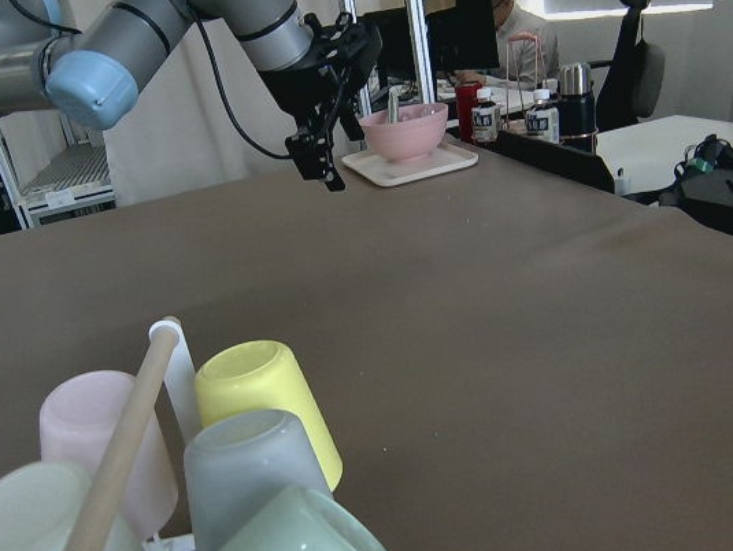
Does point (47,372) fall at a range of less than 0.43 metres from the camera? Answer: No.
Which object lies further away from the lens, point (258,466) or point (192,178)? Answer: Point (192,178).
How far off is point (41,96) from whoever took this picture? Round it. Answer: About 0.71 metres.
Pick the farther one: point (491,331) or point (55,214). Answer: Point (55,214).
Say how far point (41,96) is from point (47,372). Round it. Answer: About 0.32 metres.
